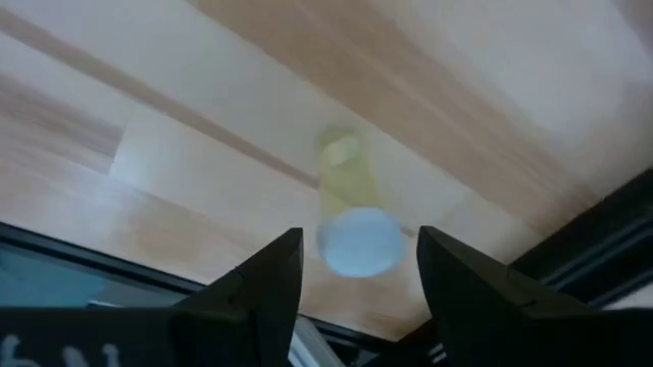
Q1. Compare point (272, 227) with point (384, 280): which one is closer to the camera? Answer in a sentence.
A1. Pretty sure it's point (272, 227).

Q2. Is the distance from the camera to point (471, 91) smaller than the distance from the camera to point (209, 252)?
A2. Yes.

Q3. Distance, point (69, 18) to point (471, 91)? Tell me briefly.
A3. roughly 14.9 cm

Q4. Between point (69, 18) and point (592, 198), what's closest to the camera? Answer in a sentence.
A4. The closer one is point (69, 18).

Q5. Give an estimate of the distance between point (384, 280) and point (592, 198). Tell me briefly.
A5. About 12.5 cm, straight-line.

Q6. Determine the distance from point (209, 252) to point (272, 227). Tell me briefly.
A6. Just about 4.1 cm.

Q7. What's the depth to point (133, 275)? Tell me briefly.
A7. 18.9 cm, roughly.

